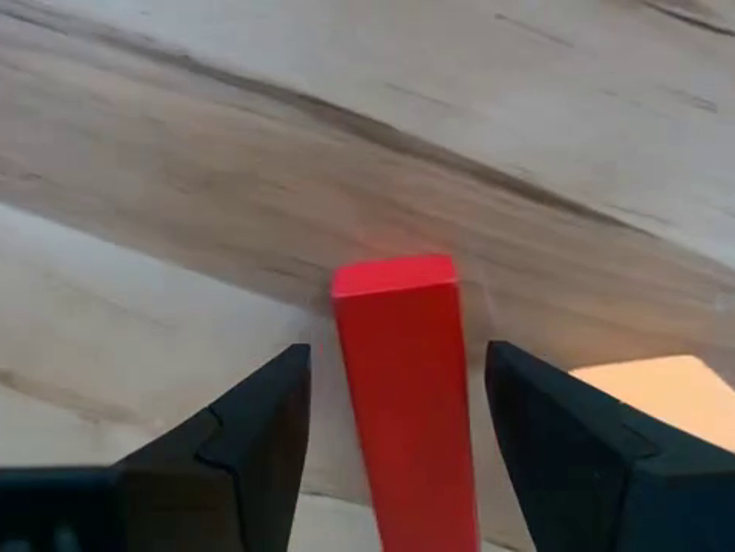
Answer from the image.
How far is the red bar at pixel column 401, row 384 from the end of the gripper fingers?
That's about 0.008 meters.
